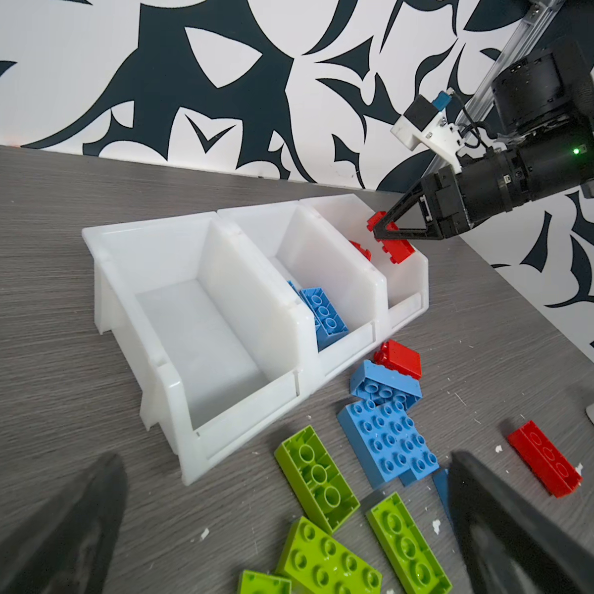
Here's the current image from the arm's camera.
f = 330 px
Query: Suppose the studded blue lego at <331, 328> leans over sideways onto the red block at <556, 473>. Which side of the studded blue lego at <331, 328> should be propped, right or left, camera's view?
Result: right
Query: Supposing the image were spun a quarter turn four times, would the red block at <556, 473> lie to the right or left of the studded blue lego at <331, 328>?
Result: right
